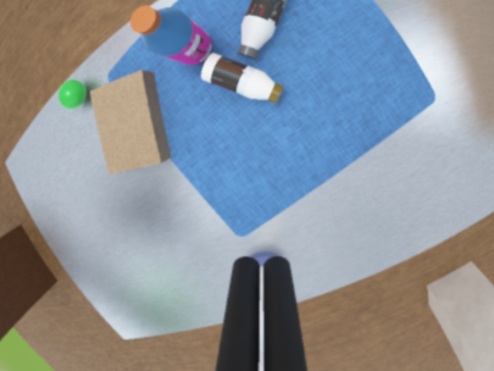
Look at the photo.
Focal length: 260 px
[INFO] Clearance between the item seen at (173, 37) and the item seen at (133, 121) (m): 0.052 meters
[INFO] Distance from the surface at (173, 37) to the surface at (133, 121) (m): 0.175 meters
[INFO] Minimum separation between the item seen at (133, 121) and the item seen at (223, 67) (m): 0.089 meters
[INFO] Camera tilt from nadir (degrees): 20 deg
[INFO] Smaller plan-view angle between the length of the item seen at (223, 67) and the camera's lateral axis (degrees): 23 deg
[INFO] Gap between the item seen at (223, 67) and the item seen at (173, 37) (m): 0.009 meters
